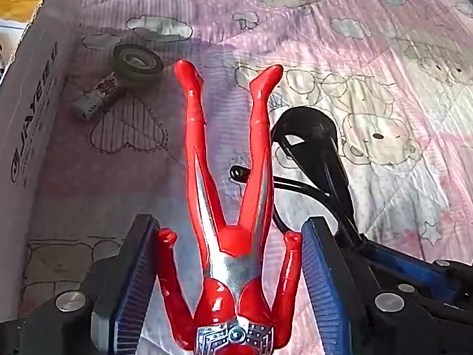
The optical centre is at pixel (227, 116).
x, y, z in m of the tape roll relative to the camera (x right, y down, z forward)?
(-0.082, -0.049, 0.347)
